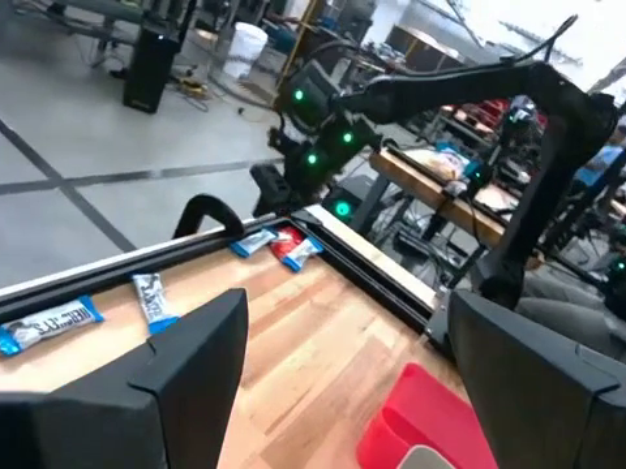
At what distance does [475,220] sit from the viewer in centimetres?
159.1

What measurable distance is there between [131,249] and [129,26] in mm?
2566

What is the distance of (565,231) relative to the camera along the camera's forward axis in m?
1.59

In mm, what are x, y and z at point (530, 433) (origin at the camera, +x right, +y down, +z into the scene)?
(38, 35, 73)

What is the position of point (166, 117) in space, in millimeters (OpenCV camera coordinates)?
(-1142, -907, 3288)

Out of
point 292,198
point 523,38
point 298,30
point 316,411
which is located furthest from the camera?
point 298,30

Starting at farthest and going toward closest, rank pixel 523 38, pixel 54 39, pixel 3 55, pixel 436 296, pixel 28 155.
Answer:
pixel 523 38 > pixel 54 39 > pixel 3 55 > pixel 28 155 > pixel 436 296

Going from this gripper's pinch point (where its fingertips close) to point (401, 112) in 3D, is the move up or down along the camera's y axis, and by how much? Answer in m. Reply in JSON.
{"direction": "up", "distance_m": 0.173}

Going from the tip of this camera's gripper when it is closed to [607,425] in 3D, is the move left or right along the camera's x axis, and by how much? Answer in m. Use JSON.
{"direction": "right", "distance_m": 0.029}

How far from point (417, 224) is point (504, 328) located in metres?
2.96

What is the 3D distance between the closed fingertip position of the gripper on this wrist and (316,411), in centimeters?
39.1

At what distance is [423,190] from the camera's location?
5.477ft

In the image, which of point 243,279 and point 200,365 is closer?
point 200,365

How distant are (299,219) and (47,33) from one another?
154.94 inches

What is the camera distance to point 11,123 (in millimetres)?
2220

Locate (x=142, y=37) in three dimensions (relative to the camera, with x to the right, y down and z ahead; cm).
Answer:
(-118.5, -137.5, 293.4)

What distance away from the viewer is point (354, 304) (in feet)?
2.21

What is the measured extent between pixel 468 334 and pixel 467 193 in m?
1.74

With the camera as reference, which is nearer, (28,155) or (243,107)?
(28,155)

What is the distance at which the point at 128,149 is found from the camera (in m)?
2.59

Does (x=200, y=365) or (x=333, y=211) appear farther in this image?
(x=333, y=211)

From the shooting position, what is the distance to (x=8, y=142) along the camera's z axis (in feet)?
6.80

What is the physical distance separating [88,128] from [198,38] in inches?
115.02

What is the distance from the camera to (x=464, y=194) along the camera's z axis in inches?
67.24

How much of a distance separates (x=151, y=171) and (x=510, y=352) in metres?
2.66

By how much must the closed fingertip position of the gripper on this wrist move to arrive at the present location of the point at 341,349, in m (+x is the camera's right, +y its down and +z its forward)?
(0.027, 0.135, 0.457)

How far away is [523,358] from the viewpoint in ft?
0.24
